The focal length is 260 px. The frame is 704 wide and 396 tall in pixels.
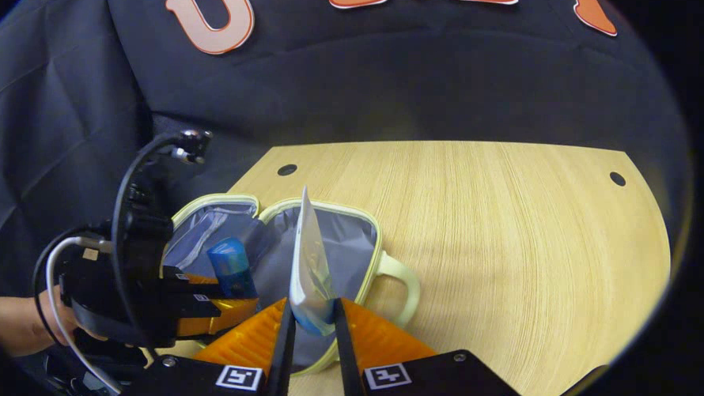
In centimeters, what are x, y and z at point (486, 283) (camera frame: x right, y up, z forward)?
(19.2, -12.8, 31.2)

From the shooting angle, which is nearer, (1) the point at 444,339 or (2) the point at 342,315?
(2) the point at 342,315

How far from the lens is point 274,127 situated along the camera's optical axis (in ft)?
2.241

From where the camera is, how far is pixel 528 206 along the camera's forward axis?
39.1 centimetres

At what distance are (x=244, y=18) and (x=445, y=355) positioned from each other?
2.205ft

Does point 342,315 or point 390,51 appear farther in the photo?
point 390,51

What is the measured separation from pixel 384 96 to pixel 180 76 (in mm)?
578

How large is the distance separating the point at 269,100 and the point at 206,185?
0.481 metres

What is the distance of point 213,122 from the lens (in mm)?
702

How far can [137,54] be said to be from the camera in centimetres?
49.5

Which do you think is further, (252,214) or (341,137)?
(341,137)

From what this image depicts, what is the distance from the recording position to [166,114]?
69.5 centimetres

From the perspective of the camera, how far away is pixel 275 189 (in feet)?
2.008

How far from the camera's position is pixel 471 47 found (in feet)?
1.275

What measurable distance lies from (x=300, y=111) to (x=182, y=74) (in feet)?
1.269

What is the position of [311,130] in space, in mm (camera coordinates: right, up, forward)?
(-102, 204, 668)

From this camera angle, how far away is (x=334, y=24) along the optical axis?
415 millimetres
